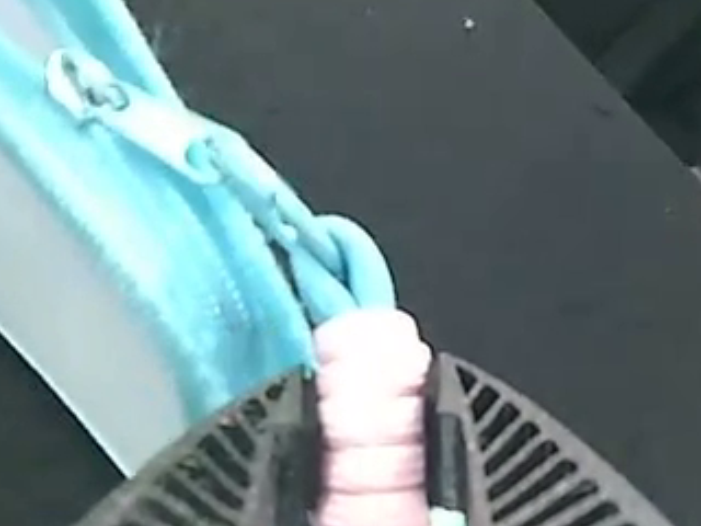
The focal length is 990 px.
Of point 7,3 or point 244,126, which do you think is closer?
point 7,3

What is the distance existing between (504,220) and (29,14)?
28.5cm

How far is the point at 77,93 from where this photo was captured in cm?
16.1

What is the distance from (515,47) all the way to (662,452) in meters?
0.21

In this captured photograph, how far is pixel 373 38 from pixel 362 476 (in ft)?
1.16

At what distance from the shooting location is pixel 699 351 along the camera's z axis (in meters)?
0.42

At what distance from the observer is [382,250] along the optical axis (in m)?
0.39

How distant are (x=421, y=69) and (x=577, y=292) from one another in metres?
0.13

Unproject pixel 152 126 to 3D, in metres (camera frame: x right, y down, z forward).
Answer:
(-0.031, -0.022, 0.159)

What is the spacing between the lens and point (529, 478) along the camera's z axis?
10.3 cm

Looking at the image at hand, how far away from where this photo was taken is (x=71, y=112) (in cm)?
16.2

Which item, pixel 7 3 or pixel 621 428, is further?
pixel 621 428

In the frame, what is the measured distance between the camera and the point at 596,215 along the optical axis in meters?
0.44

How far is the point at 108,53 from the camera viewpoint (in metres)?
0.16

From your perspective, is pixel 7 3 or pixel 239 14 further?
pixel 239 14

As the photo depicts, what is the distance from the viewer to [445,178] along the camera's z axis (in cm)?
42.2

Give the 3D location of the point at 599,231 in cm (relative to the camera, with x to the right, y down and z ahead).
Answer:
(11.1, -1.4, 43.7)

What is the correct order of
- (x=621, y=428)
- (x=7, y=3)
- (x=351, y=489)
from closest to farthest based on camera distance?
(x=351, y=489) → (x=7, y=3) → (x=621, y=428)

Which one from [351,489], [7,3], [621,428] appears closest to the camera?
[351,489]

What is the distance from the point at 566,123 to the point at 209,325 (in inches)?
13.07

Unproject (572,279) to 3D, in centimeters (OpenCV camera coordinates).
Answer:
(9.5, 0.7, 41.8)

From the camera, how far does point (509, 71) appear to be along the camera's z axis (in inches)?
18.53
